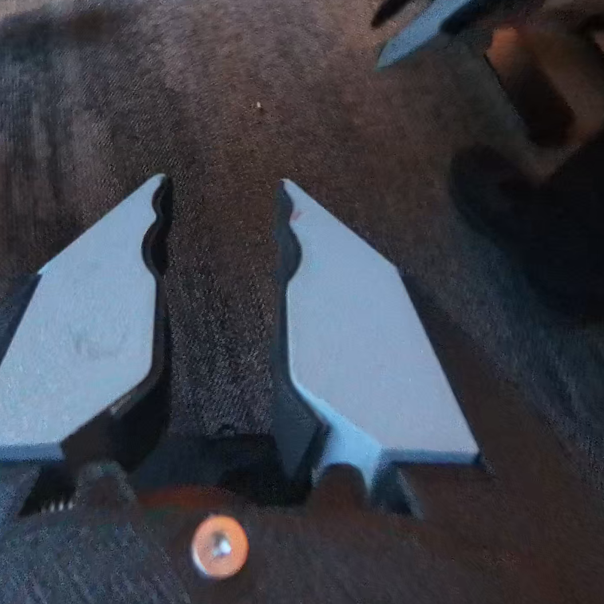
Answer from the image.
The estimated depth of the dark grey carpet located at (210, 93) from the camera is 812 mm.
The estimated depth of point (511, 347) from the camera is 736 mm.
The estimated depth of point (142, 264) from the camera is 92 mm.
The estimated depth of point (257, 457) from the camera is 625 mm.
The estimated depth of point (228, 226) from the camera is 747 mm.
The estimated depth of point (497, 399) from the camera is 79 mm.
